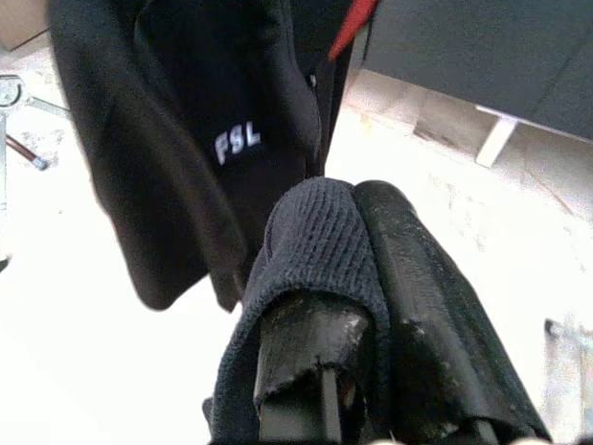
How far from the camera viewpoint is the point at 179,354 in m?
0.734

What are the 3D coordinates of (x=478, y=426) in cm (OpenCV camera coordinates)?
(3.0, 3.4, 6.5)

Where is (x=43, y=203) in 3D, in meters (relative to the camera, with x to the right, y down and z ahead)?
(-0.620, -0.046, 0.942)

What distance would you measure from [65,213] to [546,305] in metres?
1.104

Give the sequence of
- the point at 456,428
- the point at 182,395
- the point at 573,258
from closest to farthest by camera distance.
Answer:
1. the point at 456,428
2. the point at 182,395
3. the point at 573,258

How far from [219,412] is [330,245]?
4.0 cm

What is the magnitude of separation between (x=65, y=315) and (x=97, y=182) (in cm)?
69.7

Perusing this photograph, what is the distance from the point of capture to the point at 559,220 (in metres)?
0.932

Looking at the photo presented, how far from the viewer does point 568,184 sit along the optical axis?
98.5 cm

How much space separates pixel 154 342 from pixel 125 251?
56.3 cm

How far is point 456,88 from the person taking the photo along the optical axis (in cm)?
83.7

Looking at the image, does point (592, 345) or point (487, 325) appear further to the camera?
point (592, 345)

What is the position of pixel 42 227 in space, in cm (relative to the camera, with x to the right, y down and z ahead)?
(-59.5, 1.2, 90.2)

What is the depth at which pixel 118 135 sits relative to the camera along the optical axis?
0.655ft

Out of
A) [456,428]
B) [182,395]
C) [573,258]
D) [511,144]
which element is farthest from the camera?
[511,144]

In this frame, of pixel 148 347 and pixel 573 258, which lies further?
pixel 573 258

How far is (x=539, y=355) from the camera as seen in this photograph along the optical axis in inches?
29.76

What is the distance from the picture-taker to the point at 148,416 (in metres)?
0.674

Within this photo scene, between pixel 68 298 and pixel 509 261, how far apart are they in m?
0.959

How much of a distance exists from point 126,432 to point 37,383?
0.199 metres

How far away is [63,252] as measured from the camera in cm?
86.4

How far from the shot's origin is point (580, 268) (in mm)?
867
